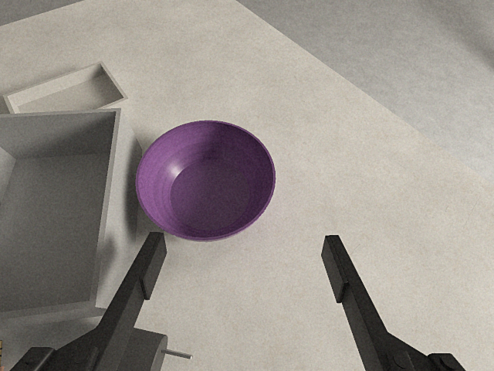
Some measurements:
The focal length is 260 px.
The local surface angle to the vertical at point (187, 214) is 90 deg.
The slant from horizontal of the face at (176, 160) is 54 deg.
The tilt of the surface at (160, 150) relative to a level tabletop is 74 deg.
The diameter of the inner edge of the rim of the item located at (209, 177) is 9cm.
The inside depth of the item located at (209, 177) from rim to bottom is 3cm.
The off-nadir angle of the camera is 29 deg.
